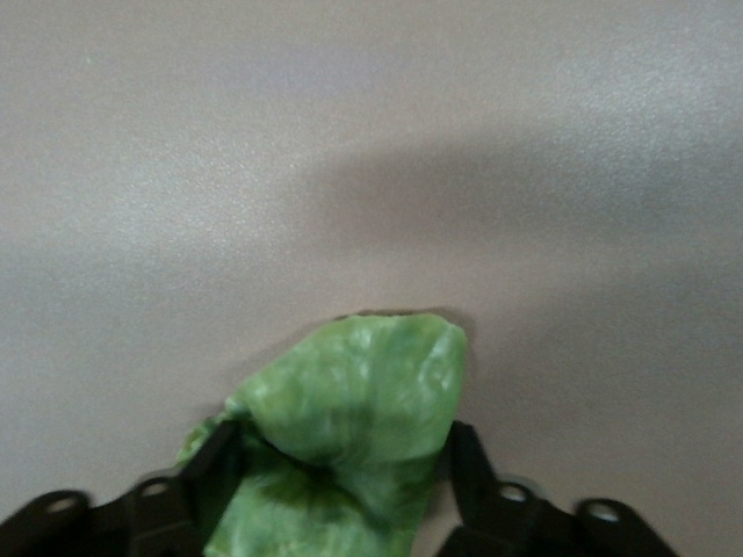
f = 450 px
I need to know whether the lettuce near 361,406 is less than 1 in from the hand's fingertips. No.
